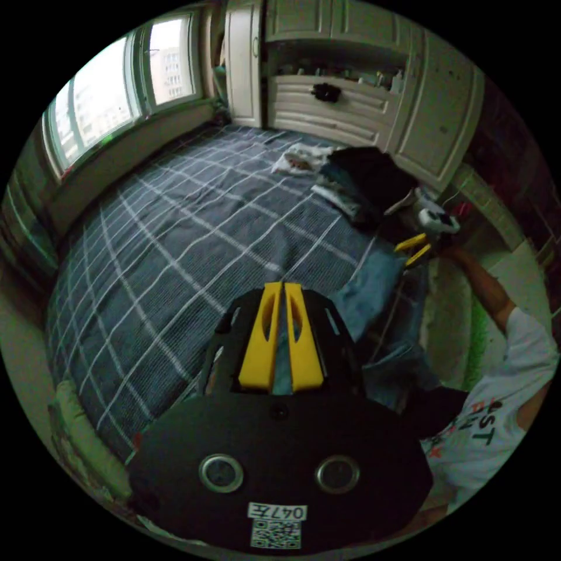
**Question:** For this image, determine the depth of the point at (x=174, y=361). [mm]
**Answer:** Approximately 341 millimetres.

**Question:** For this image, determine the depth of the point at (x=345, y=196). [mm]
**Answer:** Approximately 552 millimetres.

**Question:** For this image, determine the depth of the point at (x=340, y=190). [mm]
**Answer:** Approximately 551 millimetres.

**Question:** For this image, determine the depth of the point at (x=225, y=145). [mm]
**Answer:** Approximately 949 millimetres.

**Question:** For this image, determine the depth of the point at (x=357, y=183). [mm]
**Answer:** Approximately 473 millimetres.

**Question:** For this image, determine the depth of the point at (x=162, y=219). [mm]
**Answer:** Approximately 574 millimetres.

